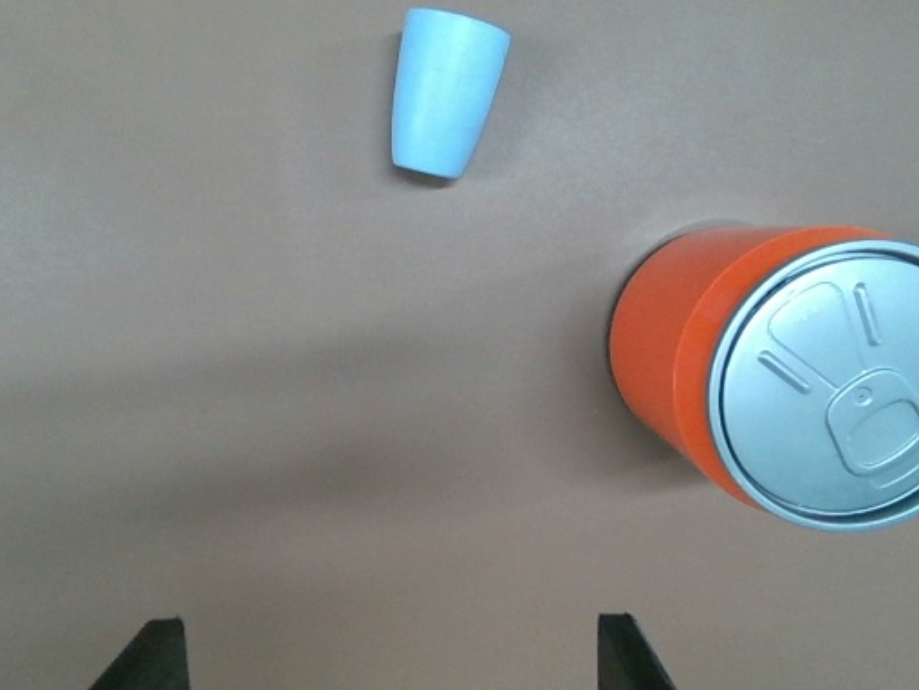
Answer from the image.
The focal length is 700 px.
gap fingertips the can: 316 mm
tool-frame move to the blue cup: Right 24 mm, up 241 mm, forward 346 mm
